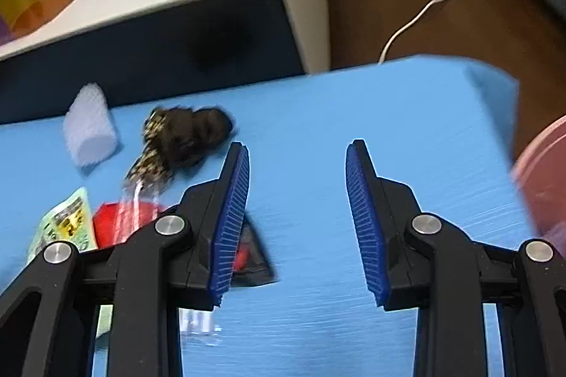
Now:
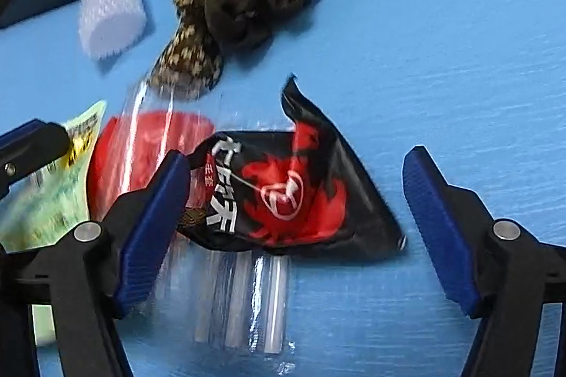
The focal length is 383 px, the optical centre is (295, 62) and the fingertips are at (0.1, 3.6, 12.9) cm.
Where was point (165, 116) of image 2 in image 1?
[140, 203]
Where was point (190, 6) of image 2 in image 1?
[153, 138]
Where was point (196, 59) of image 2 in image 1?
[157, 170]
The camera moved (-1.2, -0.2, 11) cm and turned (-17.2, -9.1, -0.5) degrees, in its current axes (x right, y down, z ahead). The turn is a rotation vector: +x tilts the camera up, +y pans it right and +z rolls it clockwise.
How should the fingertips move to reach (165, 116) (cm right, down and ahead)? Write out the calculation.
Same point in image 1: (140, 203)
Lens distortion: too large to triangulate
Estimated depth ≈ 14.7 cm
Right of the camera ≈ -5.2 cm
Down from the camera ≈ 2.2 cm
From the fingertips = (right, down, depth) - fingertips = (-5.2, 2.2, 14.7) - (0.1, 3.6, 12.9) = (-5.3, -1.4, 1.8) cm
If I closed now, would that point be between the fingertips? no
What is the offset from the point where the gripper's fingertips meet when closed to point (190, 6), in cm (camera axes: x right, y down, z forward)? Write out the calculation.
Same point in image 1: (153, 138)
Lens distortion: too large to triangulate
Estimated depth ≈ 17.2 cm
Right of the camera ≈ -4.9 cm
Down from the camera ≈ -2.6 cm
From the fingertips = (right, down, depth) - fingertips = (-4.9, -2.6, 17.2) - (0.1, 3.6, 12.9) = (-5.0, -6.2, 4.3) cm
If I closed now, would that point be between the fingertips? no
